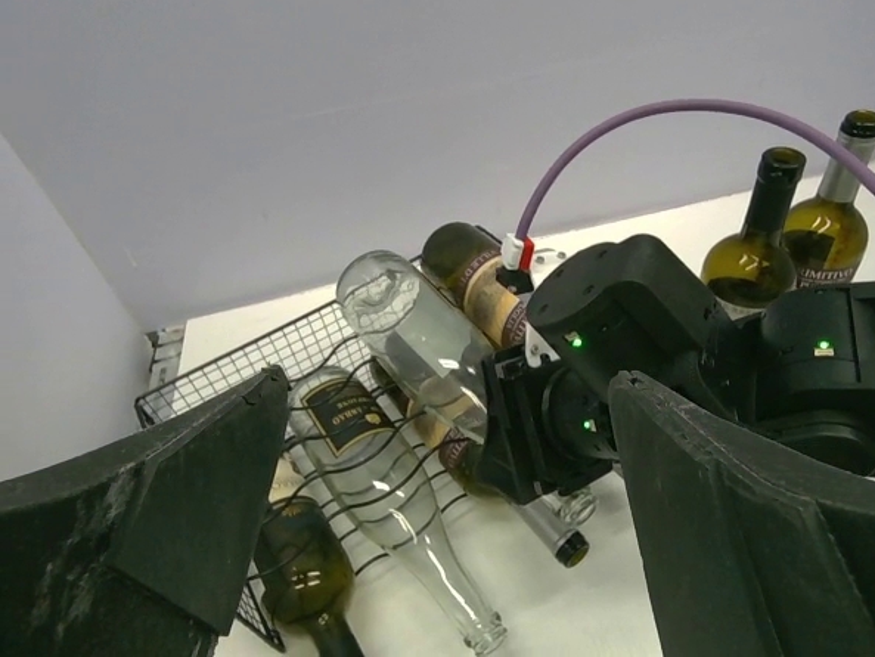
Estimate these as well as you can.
Question: Tell me the sideways offset of the wine bottle at <303, 564> relative to the end effector.
Options: 13 cm right | 13 cm left
Answer: 13 cm left

Question: right of the claw: the brown label at <346, 414>?
Options: No | Yes
Answer: No

Question: How far is the wine bottle at <303, 564> beyond where the jaws currently end, along the gripper axis?
Options: 41 cm | 21 cm | 5 cm | 11 cm
Answer: 5 cm

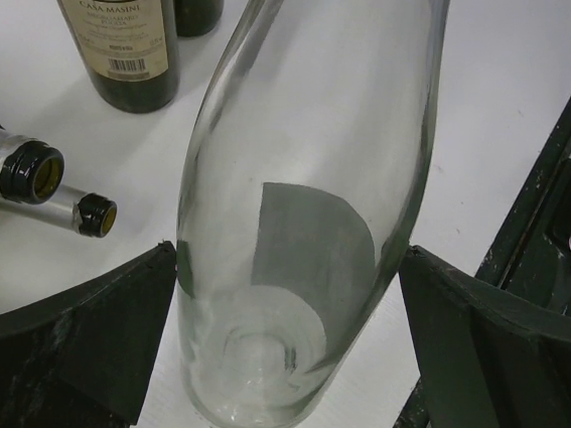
Question: Tell me the sideways offset of the wine bottle at <22, 170> relative to the end effector.
Options: 11 cm left | 11 cm right
Answer: 11 cm left

Question: How far is the wine bottle at <22, 170> beyond where the jaws currently end, along the gripper axis? Roughly is fine.
Answer: 3 cm

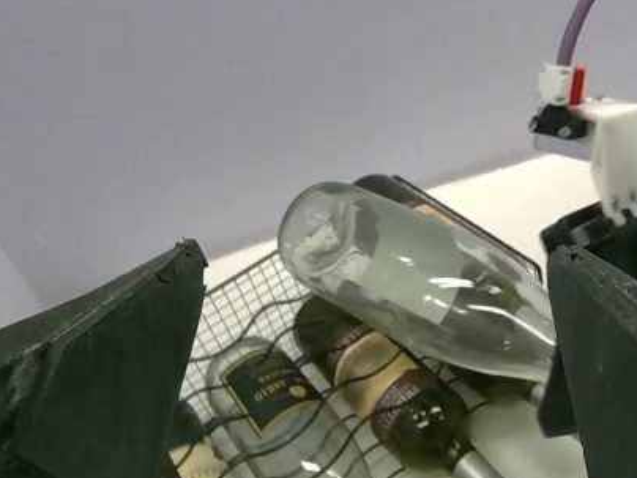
Question: Tell me the sideways offset of the brown label at <268, 387> relative to the end effector.
Options: 11 cm right | 11 cm left
Answer: 11 cm left

Question: How far is the brown label at <268, 387> beyond where the jaws currently end, along the gripper axis?
Options: 8 cm | 5 cm | 3 cm | 12 cm
Answer: 12 cm

